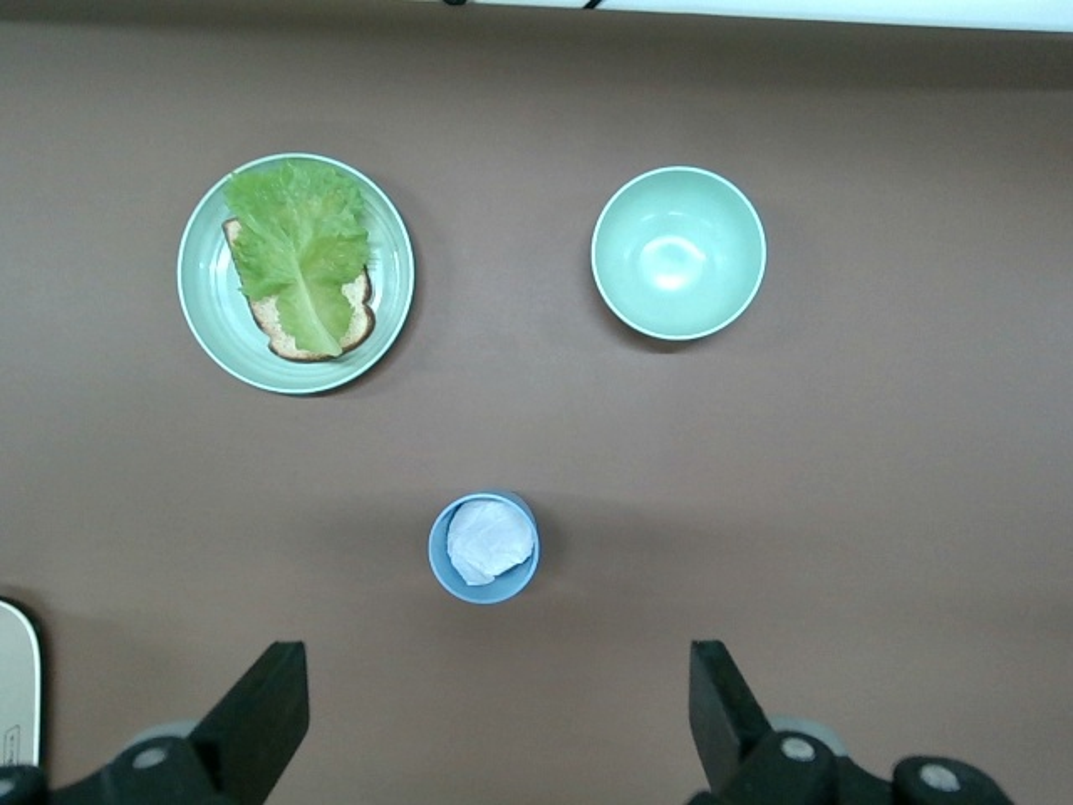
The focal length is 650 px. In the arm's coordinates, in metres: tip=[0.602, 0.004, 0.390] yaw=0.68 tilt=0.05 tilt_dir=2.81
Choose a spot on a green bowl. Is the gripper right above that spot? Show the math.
Green bowl: at (679, 247)
Going straight down, the gripper lands at: (542, 460)
Error right in the picture: about 0.117 m
Error up in the picture: about 0.177 m
Picture right, in the arm's axes = (cos(yaw), sin(yaw)) = (cos(0.68), sin(0.68)) = (0.778, 0.629)
Picture up, in the arm's axes = (-sin(yaw), cos(yaw)) = (-0.629, 0.778)
Move = error right * picture right + error up * picture up = 0.117 * (0.778, 0.629) + 0.177 * (-0.629, 0.778) = (-0.020, 0.211) m
Target = tip + move = (0.602, 0.004) + (-0.020, 0.211) = (0.582, 0.215) m
Length of the move = sqrt((-0.020)^2 + 0.211^2) = 0.212 m
Lined up (within 0.02 m)? 0.212 >= 0.02, so no
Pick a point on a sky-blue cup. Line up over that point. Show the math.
Sky-blue cup: at (508, 582)
Going straight down, the gripper lands at: (542, 460)
Error right in the picture: about -0.025 m
Error up in the picture: about -0.084 m
Picture right, in the arm's axes = (cos(yaw), sin(yaw)) = (cos(0.68), sin(0.68)) = (0.778, 0.629)
Picture up, in the arm's axes = (-sin(yaw), cos(yaw)) = (-0.629, 0.778)
Move = error right * picture right + error up * picture up = -0.025 * (0.778, 0.629) + (-0.084) * (-0.629, 0.778) = (0.033, -0.081) m
Target = tip + move = (0.602, 0.004) + (0.033, -0.081) = (0.635, -0.077) m
Length of the move = sqrt(0.033^2 + (-0.081)^2) = 0.087 m
Lined up before moving (within 0.02 m)? 0.087 >= 0.02, so no
